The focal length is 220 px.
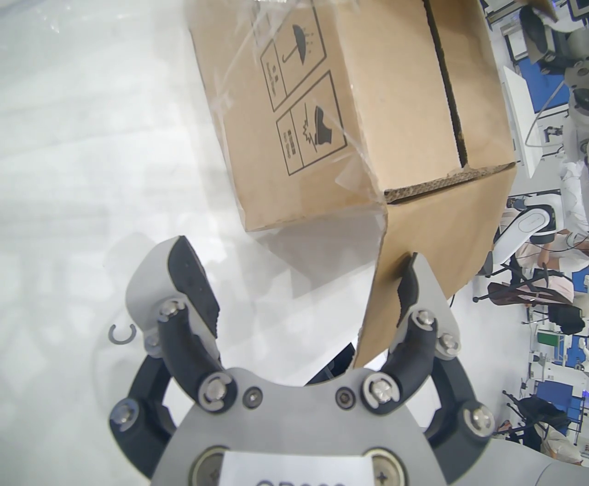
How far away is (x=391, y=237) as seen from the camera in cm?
10.1

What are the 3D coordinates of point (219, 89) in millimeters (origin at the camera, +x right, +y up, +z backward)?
(-69, 130, -181)

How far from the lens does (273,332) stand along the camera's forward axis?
0.795 feet

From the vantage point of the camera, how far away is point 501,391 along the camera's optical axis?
2.646m

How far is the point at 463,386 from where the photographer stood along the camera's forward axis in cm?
6.8

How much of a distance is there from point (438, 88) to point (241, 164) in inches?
6.02

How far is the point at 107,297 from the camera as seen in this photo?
0.535 feet

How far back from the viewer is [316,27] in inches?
3.62

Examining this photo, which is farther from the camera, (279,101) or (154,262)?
(279,101)

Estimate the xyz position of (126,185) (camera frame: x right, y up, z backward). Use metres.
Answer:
(-0.141, 0.046, -0.172)

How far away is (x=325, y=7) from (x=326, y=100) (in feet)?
0.120

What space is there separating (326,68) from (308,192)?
60mm

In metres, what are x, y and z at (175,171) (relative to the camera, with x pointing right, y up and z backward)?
(-0.111, 0.064, -0.192)

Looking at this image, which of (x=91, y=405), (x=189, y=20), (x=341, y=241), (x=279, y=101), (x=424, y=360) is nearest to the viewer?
(x=424, y=360)

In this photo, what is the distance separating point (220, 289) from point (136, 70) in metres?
0.206

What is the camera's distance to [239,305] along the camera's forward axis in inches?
8.73

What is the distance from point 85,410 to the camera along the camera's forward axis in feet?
0.493

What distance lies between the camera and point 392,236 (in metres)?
0.102

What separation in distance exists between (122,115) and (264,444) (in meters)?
0.238

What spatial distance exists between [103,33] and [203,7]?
86 millimetres

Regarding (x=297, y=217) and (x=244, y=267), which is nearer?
(x=297, y=217)

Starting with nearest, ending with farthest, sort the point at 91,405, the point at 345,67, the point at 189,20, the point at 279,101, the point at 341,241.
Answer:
1. the point at 345,67
2. the point at 279,101
3. the point at 91,405
4. the point at 189,20
5. the point at 341,241
